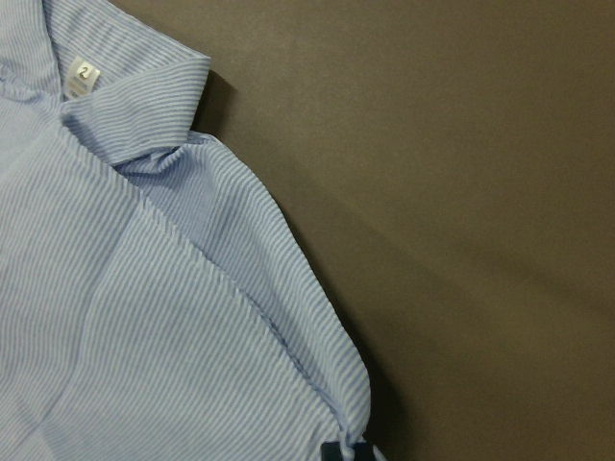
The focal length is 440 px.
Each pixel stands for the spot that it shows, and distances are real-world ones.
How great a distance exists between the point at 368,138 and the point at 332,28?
0.062m

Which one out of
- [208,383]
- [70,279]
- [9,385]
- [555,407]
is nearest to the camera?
[555,407]

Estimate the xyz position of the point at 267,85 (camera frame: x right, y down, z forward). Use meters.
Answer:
(-0.021, -0.073, 0.225)

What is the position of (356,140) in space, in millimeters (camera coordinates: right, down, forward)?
(22, -41, 205)

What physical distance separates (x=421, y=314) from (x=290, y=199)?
7.9cm

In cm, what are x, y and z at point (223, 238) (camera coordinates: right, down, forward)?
(-4.1, 0.5, 21.2)

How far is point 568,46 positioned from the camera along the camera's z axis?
181mm

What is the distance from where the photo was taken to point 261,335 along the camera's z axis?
0.601 feet

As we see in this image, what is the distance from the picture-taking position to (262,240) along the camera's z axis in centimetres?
19.8

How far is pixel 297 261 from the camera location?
0.185 metres

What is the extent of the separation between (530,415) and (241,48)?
0.702 ft

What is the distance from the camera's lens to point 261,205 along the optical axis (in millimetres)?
202

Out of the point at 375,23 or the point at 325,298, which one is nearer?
the point at 325,298

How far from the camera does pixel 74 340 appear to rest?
0.702ft

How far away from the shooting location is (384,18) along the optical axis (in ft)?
0.691

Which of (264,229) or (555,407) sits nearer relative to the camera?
(555,407)

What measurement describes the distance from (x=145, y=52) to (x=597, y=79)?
0.220m

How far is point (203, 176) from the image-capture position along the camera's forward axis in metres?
0.220

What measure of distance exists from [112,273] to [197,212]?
48mm

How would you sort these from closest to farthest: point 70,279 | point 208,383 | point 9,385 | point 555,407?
point 555,407 < point 208,383 < point 70,279 < point 9,385

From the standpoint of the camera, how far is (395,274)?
18.8cm

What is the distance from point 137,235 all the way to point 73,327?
5.5 cm

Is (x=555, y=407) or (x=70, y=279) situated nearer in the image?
(x=555, y=407)
